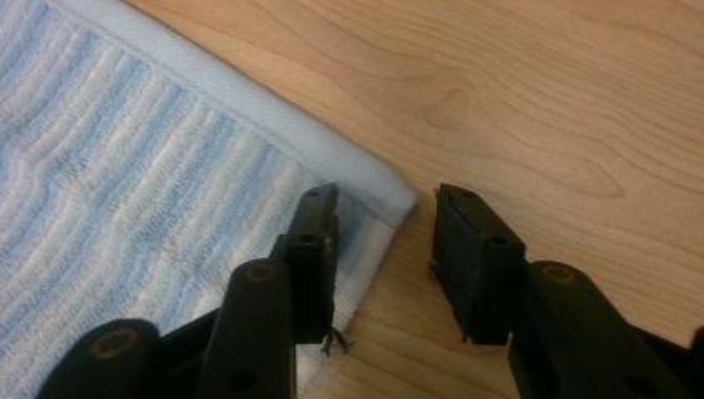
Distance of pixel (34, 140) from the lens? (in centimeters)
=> 12.2cm
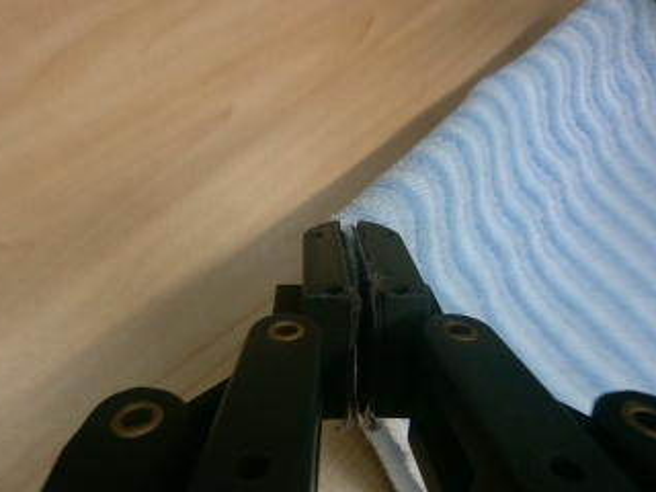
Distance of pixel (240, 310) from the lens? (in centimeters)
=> 15.8cm
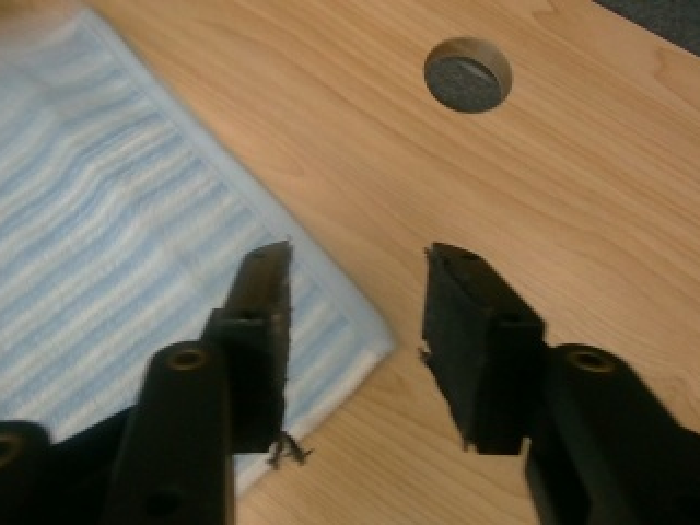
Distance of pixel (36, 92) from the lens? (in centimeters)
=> 25.0cm
